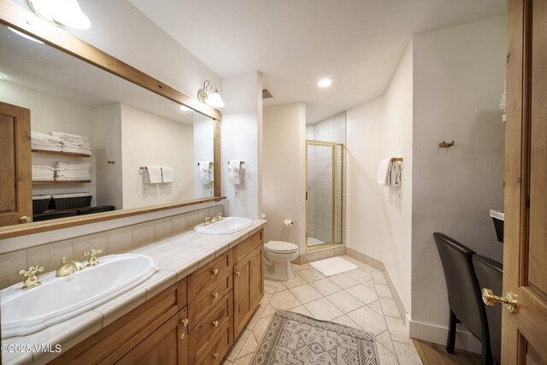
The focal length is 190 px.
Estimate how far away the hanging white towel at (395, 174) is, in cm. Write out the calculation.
Endpoints: (396, 160), (395, 187)
Actual span ≈ 25.5 cm
Span in the image = √((396 - 395)² + (187 - 160)²) = 27 px
Depth = focal length · actual span / span in the image = 190 · 25.5 / 27 = 179.4 cm
